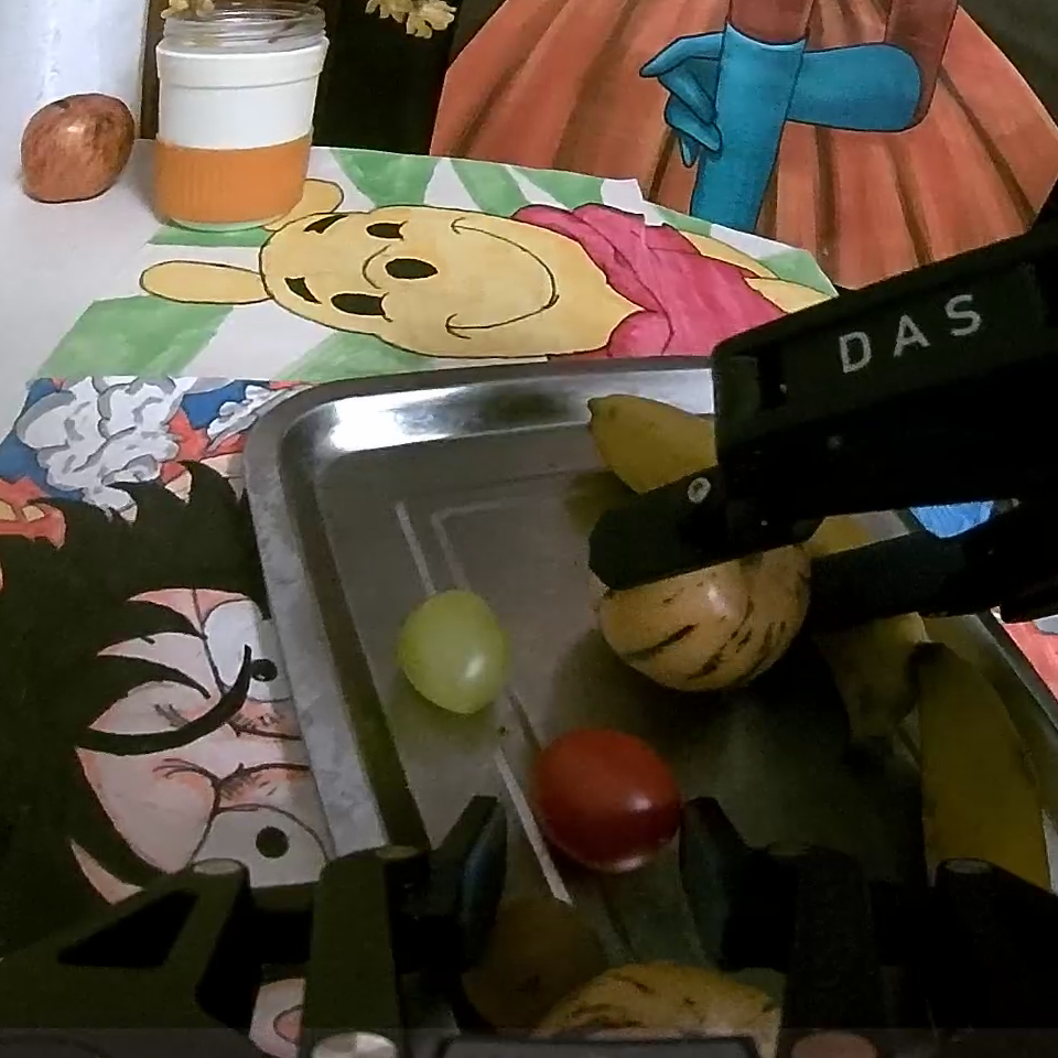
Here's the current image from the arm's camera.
**The melon at [703, 628] is how far from the camera (millimetres)?**
From the viewpoint of this photo, the melon at [703, 628] is 174 mm away.

**I need to know which of the green grape at [452, 650] and the apple at [77, 149] is farther from the camera.**
Given the green grape at [452, 650] and the apple at [77, 149], the farther one from the lens is the apple.

**Which is more close to camera, the metal tray at [323, 562] or the red cherry tomato at [606, 812]?**
Comparing how far the metal tray at [323, 562] and the red cherry tomato at [606, 812] are from the camera, the nearer is the red cherry tomato.

